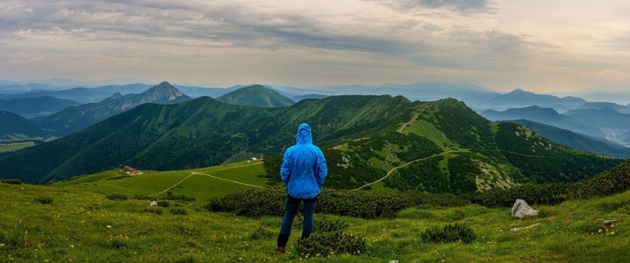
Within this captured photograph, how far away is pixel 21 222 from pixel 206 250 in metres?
9.35

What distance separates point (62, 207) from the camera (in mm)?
20500

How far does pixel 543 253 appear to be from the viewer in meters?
12.4

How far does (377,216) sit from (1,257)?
76.9ft

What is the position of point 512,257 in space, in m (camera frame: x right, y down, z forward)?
(8.24, 5.26, 12.68)

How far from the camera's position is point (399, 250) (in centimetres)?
1524

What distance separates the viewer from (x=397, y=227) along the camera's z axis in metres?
21.9

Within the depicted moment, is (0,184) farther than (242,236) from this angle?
Yes

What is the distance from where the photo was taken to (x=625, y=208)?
15.6 meters

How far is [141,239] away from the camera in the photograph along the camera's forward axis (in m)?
15.6

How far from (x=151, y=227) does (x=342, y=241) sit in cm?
1142

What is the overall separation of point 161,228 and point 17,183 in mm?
40999

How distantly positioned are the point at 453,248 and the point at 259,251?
376 inches

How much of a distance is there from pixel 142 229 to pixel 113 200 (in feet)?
44.1

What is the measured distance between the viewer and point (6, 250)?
477 inches

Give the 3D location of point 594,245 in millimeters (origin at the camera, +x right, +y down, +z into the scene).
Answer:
(10855, 4406, 11805)

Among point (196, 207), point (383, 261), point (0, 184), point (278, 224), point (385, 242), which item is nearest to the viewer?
point (383, 261)

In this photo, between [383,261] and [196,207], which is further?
[196,207]

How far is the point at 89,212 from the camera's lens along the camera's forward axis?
65.2 ft

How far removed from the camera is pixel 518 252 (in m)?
13.3

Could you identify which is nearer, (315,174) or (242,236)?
(315,174)

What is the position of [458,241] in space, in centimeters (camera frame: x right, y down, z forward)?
(774, 592, 1633)

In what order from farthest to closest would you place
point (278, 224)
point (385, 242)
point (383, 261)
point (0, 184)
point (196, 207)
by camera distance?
point (0, 184)
point (196, 207)
point (278, 224)
point (385, 242)
point (383, 261)
